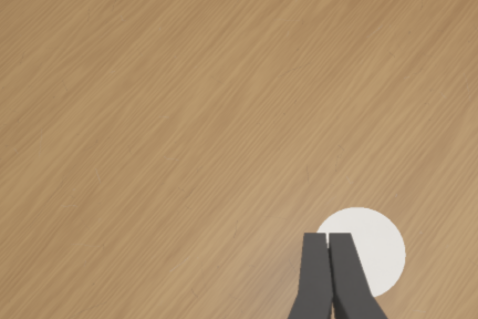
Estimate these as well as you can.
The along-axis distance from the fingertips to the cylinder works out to 7.6 centimetres.
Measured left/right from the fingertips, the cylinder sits 3.3 centimetres right.
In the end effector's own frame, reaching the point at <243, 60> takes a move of 5.1 centimetres left, 1.9 centimetres up and 21.7 centimetres forward.
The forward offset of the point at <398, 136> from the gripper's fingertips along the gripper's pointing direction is 16.9 centimetres.
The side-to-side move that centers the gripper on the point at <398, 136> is 6.4 centimetres right.
